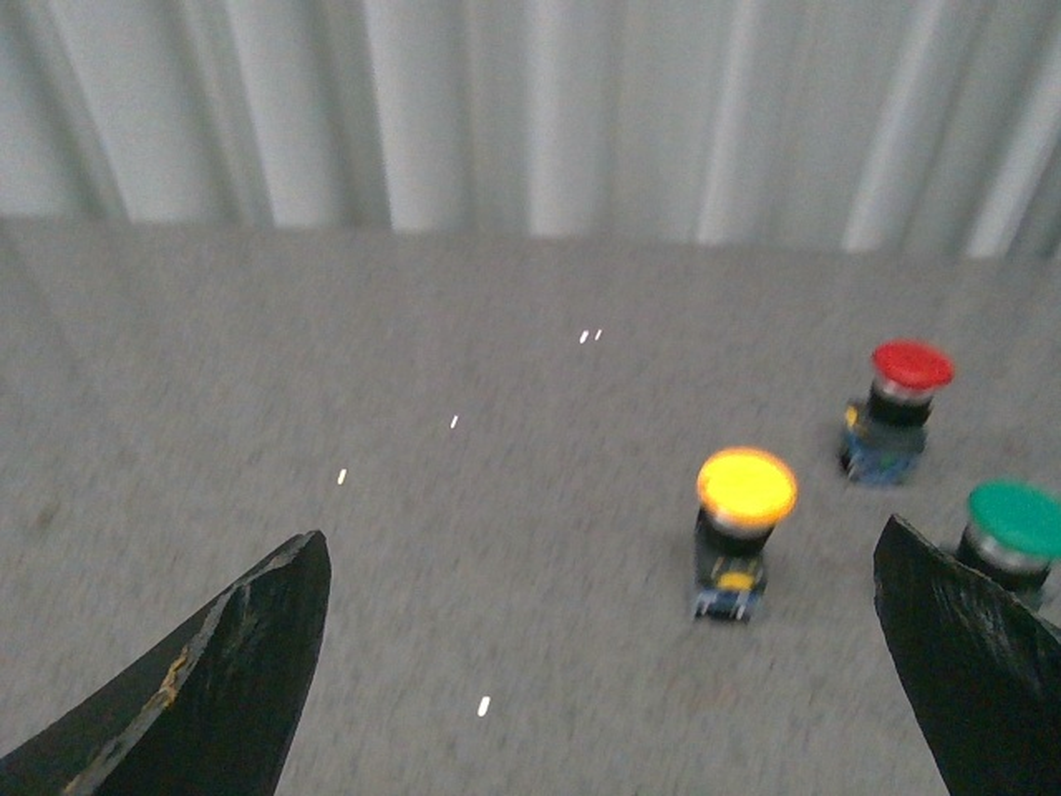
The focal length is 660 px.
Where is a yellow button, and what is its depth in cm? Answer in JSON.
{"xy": [746, 488], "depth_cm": 26.1}
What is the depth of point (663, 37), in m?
0.551
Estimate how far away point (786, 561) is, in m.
0.323
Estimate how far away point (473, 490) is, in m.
0.367
